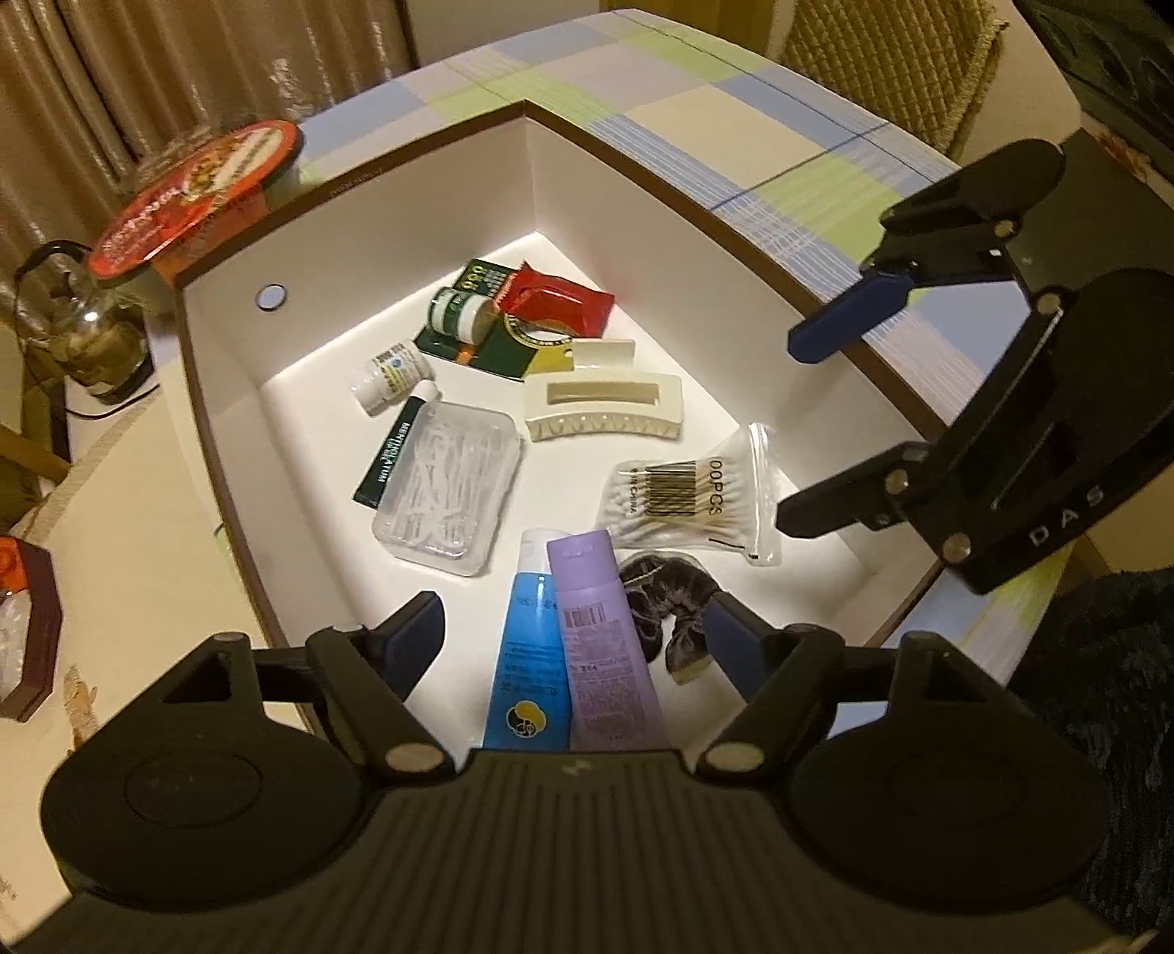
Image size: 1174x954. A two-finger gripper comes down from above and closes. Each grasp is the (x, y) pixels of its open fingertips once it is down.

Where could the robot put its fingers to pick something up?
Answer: [[558, 361], [563, 445]]

